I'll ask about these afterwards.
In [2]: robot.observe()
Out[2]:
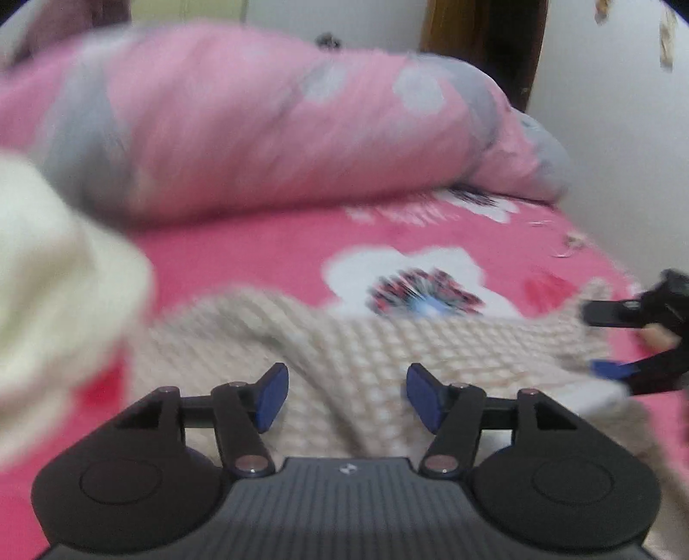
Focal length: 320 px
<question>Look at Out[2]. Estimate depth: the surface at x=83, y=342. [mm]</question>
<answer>203</answer>
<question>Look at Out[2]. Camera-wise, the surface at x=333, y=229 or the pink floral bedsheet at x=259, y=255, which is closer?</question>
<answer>pink floral bedsheet at x=259, y=255</answer>
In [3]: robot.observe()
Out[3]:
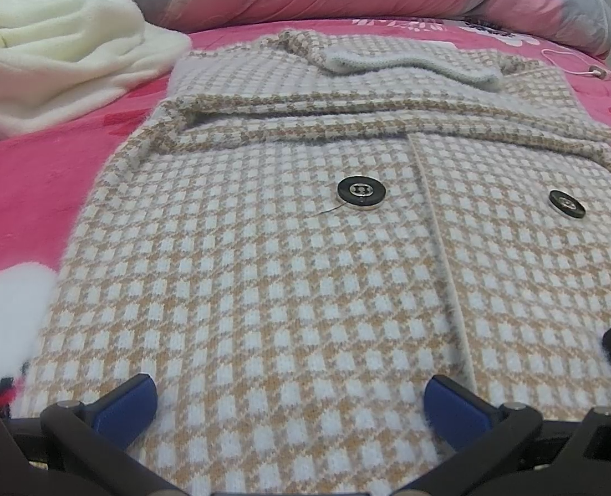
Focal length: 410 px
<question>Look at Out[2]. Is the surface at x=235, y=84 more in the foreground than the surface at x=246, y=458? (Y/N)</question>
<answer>N</answer>
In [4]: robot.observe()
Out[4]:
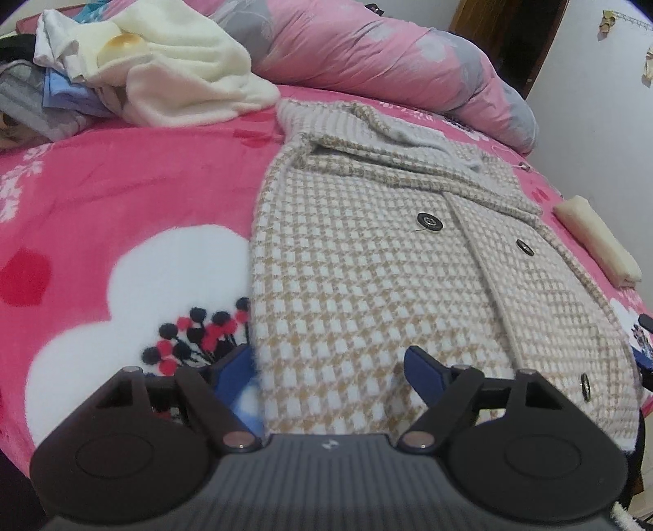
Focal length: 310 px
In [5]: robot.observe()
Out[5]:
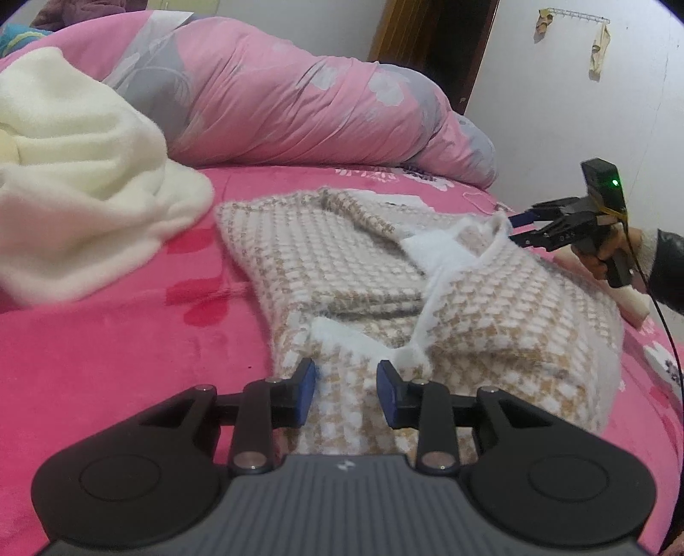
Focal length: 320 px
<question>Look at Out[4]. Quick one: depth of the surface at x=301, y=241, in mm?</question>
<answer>223</answer>
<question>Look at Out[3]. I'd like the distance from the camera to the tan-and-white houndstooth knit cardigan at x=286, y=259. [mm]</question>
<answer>199</answer>
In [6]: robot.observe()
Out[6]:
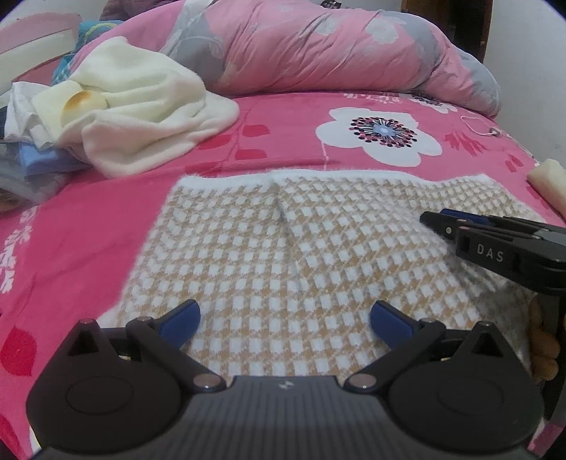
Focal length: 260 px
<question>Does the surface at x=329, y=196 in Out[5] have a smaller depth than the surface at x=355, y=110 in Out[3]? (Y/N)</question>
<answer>N</answer>
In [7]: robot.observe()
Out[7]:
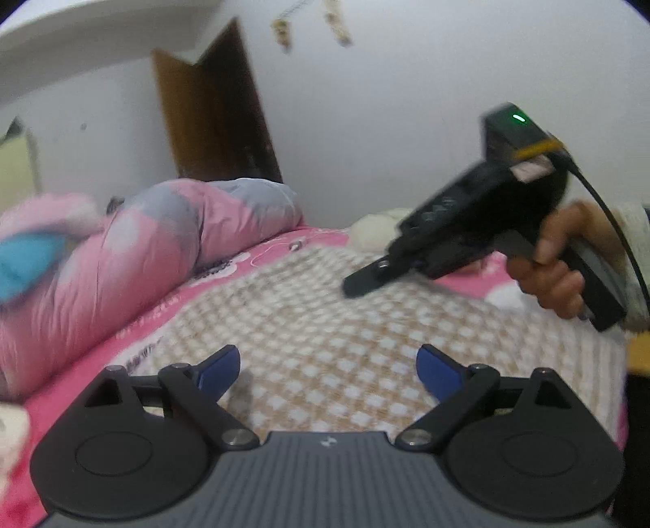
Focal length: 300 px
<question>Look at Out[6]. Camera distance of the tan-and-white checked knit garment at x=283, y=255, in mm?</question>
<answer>183</answer>
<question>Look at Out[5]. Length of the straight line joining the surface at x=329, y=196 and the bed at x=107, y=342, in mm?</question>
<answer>284</answer>
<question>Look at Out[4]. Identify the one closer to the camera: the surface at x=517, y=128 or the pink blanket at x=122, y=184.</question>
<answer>pink blanket at x=122, y=184</answer>
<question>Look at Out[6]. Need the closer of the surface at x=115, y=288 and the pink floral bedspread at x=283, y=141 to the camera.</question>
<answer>surface at x=115, y=288</answer>
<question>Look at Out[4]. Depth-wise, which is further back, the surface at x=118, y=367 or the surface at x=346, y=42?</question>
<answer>surface at x=346, y=42</answer>
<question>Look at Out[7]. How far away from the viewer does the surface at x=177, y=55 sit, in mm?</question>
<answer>1953</answer>
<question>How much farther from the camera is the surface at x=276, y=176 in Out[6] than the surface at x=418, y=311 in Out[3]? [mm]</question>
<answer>47</answer>
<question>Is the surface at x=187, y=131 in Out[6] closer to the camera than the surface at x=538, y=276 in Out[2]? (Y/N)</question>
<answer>Y</answer>
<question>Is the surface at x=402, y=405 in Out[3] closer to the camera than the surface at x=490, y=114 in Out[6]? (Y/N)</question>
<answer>Y</answer>
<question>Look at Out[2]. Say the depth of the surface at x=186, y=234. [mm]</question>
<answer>372</answer>
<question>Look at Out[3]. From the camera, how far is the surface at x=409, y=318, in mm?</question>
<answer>170</answer>
